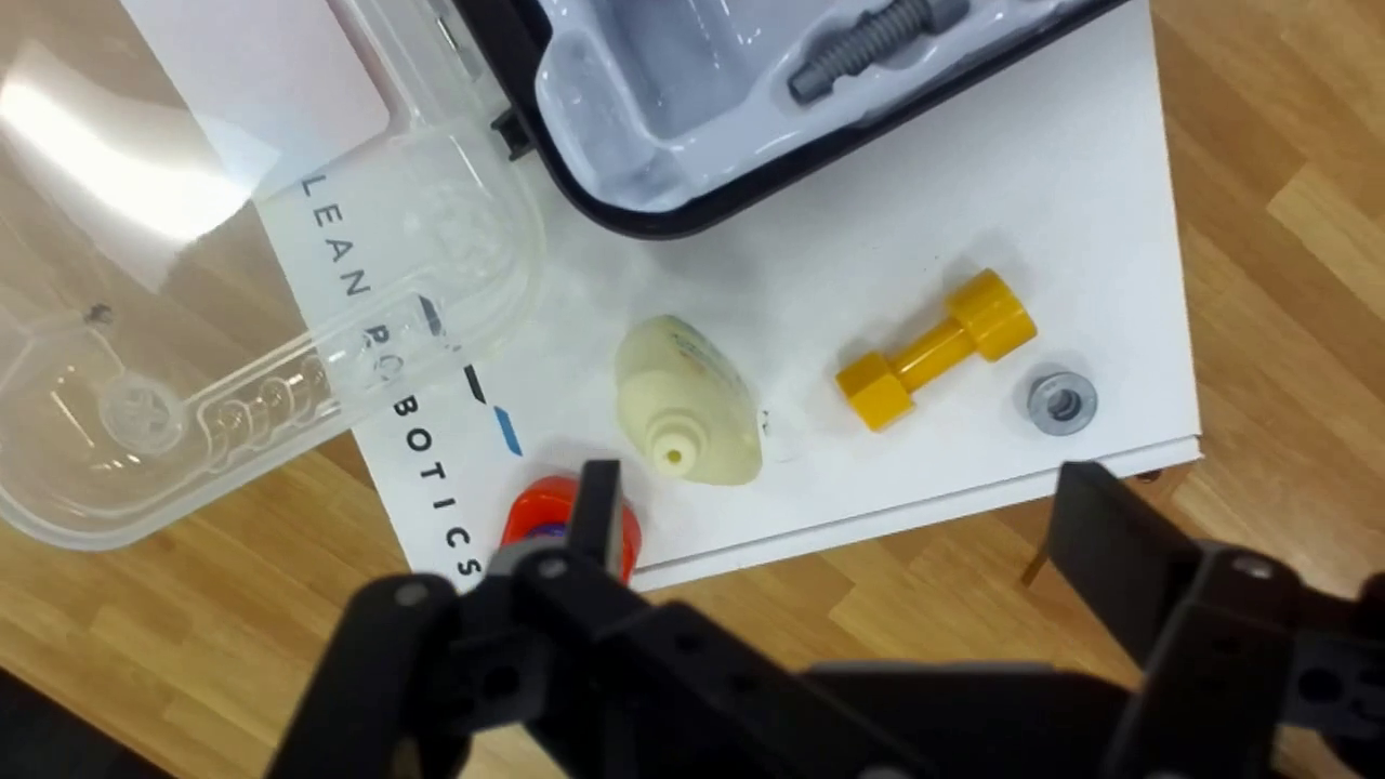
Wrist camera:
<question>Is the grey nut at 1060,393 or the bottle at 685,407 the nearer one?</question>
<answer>The bottle.</answer>
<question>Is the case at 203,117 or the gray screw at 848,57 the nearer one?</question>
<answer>The gray screw.</answer>
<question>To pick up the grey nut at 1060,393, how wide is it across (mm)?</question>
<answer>25mm.</answer>
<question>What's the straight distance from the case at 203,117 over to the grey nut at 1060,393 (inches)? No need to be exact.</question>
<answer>13in.</answer>
